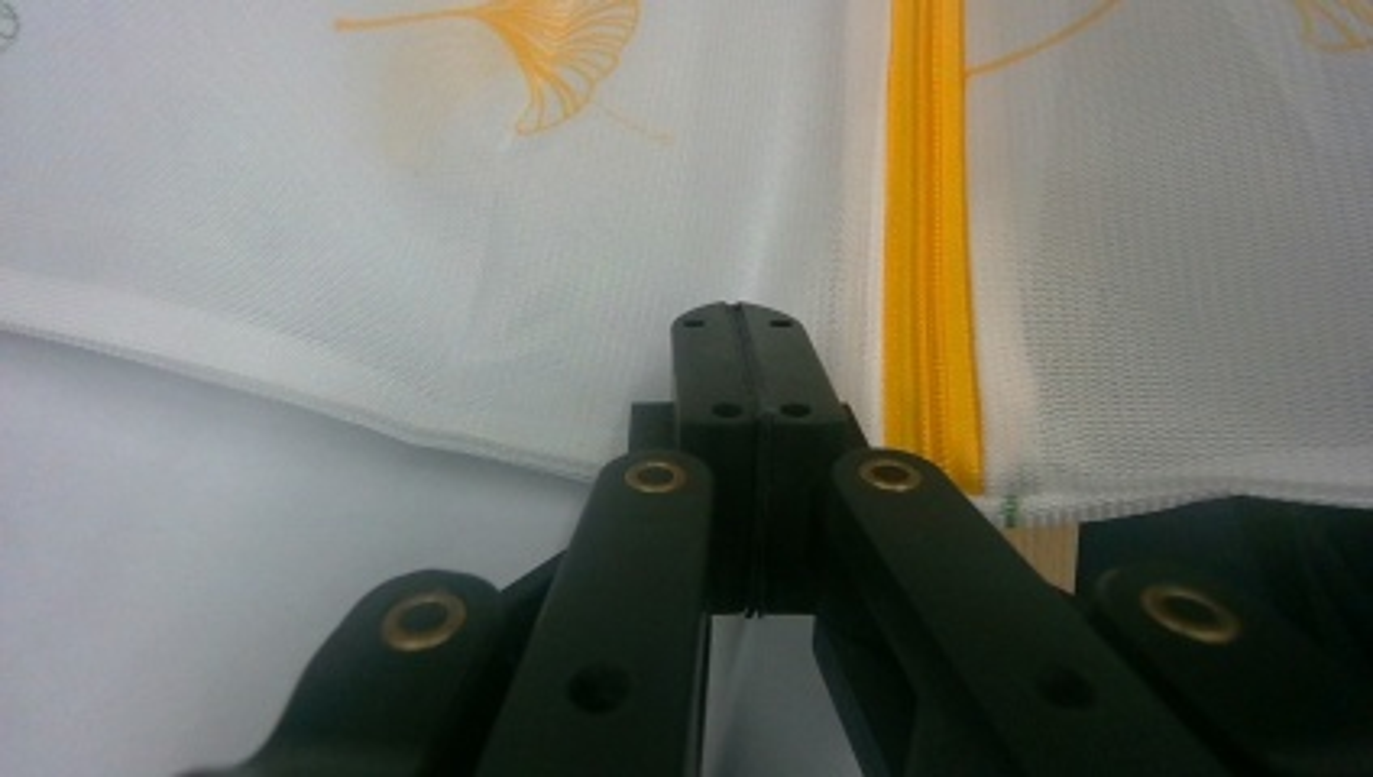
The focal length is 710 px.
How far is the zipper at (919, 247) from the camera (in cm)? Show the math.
Real size ≈ 1.3 cm
Edge pixels: (882, 247), (969, 247)
Apparent size = 969 - 882 = 87 px
Depth = focal length * real size / apparent size = 710 * 1.3 / 87 = 10.6 cm
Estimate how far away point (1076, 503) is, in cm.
8.9
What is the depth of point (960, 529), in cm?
6.2
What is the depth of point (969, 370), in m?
0.10
